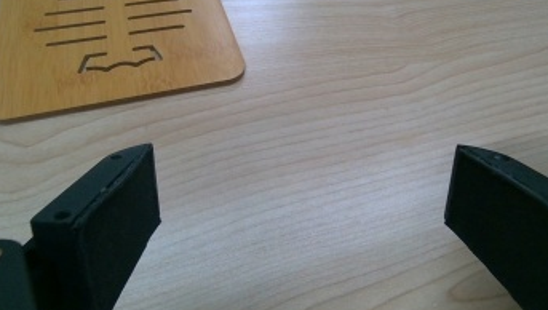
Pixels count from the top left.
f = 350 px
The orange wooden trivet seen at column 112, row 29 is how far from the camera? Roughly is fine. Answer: 21 cm
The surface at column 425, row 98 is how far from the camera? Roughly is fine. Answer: 21 cm
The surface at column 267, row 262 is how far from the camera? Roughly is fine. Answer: 15 cm
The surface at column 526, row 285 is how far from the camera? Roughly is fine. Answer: 7 cm
